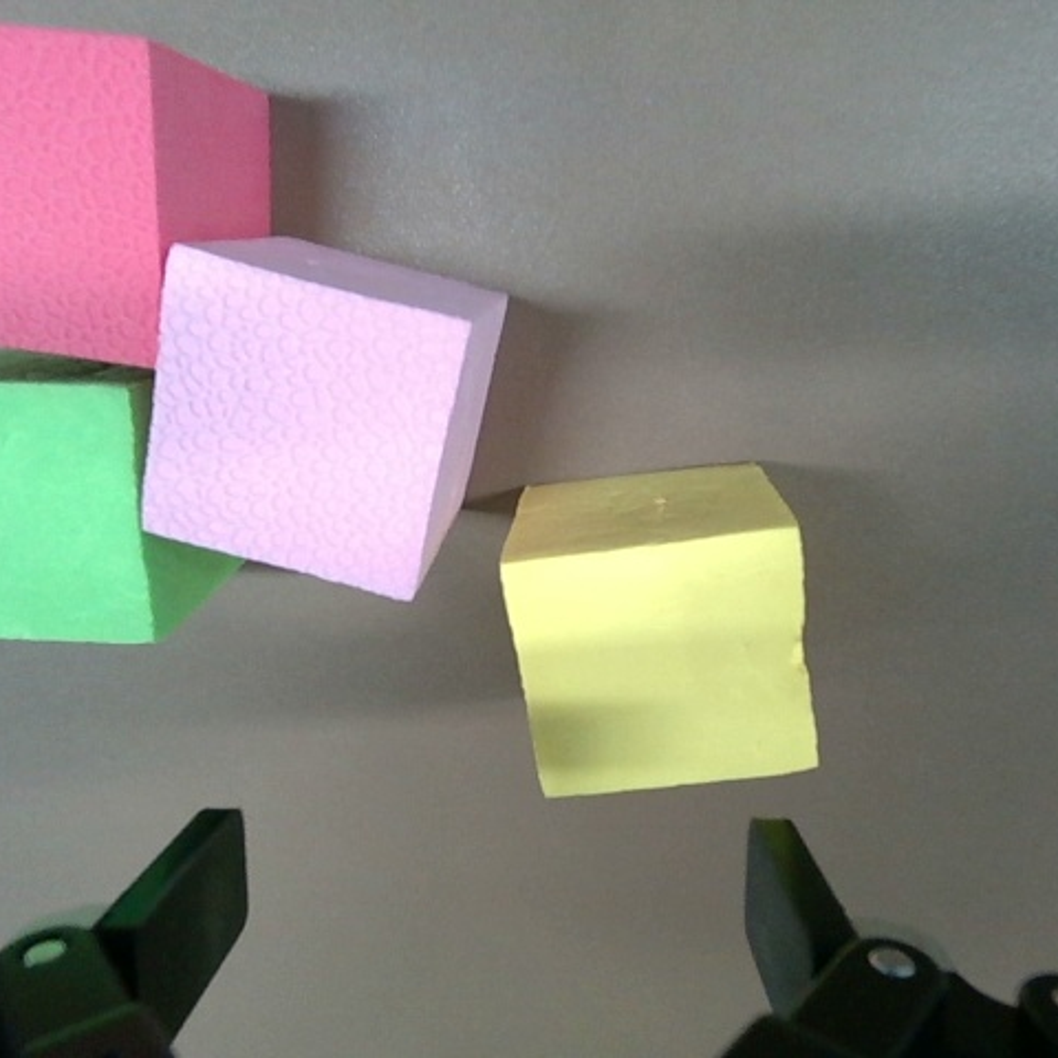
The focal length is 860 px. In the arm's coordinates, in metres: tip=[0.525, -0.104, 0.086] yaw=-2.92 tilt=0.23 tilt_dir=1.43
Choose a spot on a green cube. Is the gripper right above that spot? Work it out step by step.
Green cube: pixel (7, 452)
Where the gripper would land: (541, 656)
Gap right in the picture ≈ -0.107 m
Gap up in the picture ≈ 0.074 m
Picture right, in the arm's axes = (cos(yaw), sin(yaw)) = (cos(-2.92), sin(-2.92)) = (-0.976, -0.220)
Picture up, in the arm's axes = (-sin(yaw), cos(yaw)) = (0.220, -0.976)
Move = gap right × picture right + gap up × picture up = -0.107 × (-0.976, -0.220) + 0.074 × (0.220, -0.976) = (0.121, -0.049) m
Goal = tip + move = (0.525, -0.104) + (0.121, -0.049) = (0.646, -0.153) m
Distance to move = √(0.121² + (-0.049)²) = 0.131 m
Lined up (within 0.02 m)? 0.131 ≥ 0.02, so no
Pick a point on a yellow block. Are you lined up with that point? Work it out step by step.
Yellow block: pixel (655, 585)
Where the gripper would land: (541, 656)
Gap right in the picture ≈ 0.031 m
Gap up in the picture ≈ 0.045 m
Picture right, in the arm's axes = (cos(yaw), sin(yaw)) = (cos(-2.92), sin(-2.92)) = (-0.976, -0.220)
Picture up, in the arm's axes = (-sin(yaw), cos(yaw)) = (0.220, -0.976)
Move = gap right × picture right + gap up × picture up = 0.031 × (-0.976, -0.220) + 0.045 × (0.220, -0.976) = (-0.020, -0.051) m
Goal = tip + move = (0.525, -0.104) + (-0.020, -0.051) = (0.505, -0.155) m
Distance to move = √((-0.020)² + (-0.051)²) = 0.055 m
Lined up (within 0.02 m)? 0.055 ≥ 0.02, so no
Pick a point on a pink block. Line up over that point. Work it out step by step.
Pink block: pixel (38, 164)
Where the gripper would land: (541, 656)
Gap right in the picture ≈ -0.088 m
Gap up in the picture ≈ 0.131 m
Picture right, in the arm's axes = (cos(yaw), sin(yaw)) = (cos(-2.92), sin(-2.92)) = (-0.976, -0.220)
Picture up, in the arm's axes = (-sin(yaw), cos(yaw)) = (0.220, -0.976)
Move = gap right × picture right + gap up × picture up = -0.088 × (-0.976, -0.220) + 0.131 × (0.220, -0.976) = (0.115, -0.108) m
Goal = tip + move = (0.525, -0.104) + (0.115, -0.108) = (0.640, -0.212) m
Distance to move = √(0.115² + (-0.108)²) = 0.158 m
Lined up to begin with (within 0.02 m)? 0.158 ≥ 0.02, so no
